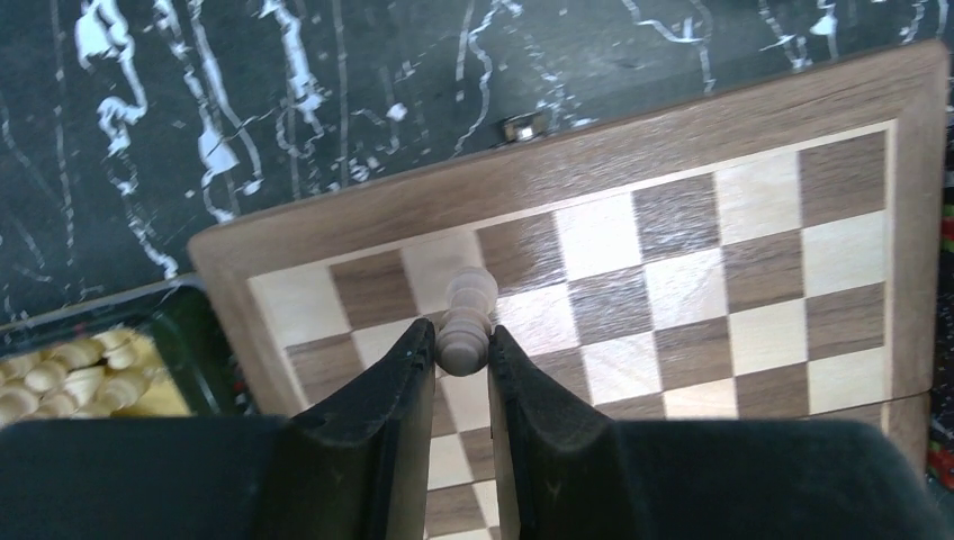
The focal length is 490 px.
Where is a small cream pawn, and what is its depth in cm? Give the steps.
Position in the image: (471, 289)
Edges: (444, 318), (490, 325)
Span in the image = √((490 - 444)² + (325 - 318)²) = 47 px
True span ≈ 1.4 cm
Depth = focal length × true span / span in the image = 490 × 1.4 / 47 = 14.6 cm
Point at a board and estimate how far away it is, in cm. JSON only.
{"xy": [700, 236], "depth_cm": 18.8}
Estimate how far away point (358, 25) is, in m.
0.188
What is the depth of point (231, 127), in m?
0.202
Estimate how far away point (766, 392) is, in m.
0.209
